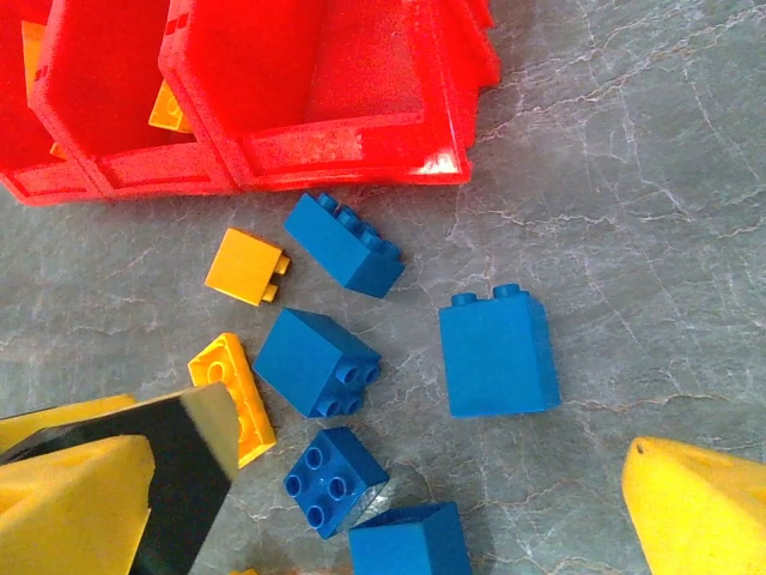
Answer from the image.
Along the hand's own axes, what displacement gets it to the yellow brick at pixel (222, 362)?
left: 8.8 cm, down: 7.2 cm, forward: 13.4 cm
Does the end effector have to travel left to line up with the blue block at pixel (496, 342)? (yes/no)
no
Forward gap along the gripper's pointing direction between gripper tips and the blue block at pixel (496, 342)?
about 6.4 cm
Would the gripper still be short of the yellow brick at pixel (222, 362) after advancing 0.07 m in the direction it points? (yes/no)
yes
